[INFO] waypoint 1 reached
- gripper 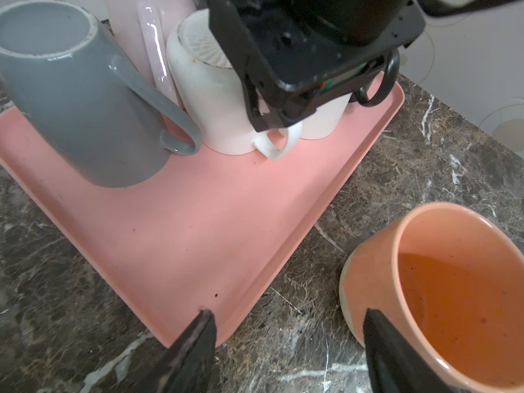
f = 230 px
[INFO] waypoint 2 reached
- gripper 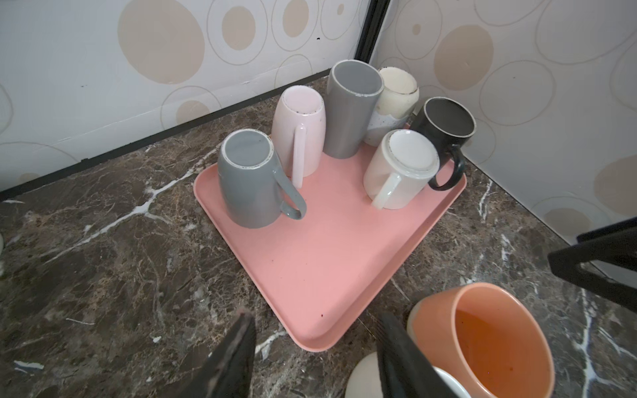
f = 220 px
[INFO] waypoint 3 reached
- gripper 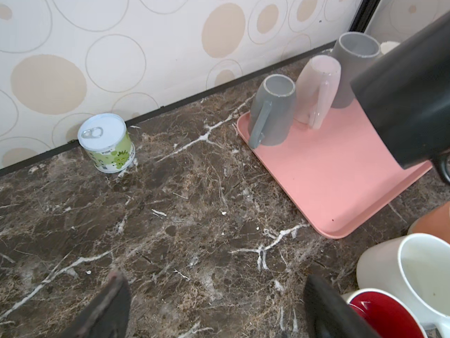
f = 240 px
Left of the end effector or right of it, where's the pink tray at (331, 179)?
right
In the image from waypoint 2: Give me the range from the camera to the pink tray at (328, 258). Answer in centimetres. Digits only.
29.4
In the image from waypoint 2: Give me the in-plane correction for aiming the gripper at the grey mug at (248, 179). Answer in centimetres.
left by 6.6, up by 0.2
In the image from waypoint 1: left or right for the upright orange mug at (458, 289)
right
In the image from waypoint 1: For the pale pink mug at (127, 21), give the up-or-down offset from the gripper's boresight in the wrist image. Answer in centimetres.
up by 12.2
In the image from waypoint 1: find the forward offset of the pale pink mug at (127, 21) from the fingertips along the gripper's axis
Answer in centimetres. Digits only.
15.6
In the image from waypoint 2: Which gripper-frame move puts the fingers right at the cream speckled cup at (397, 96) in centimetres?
right by 12.5, up by 6.6, forward by 30.0
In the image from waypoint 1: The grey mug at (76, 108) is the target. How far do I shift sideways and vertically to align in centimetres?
left by 13.0, up by 7.0
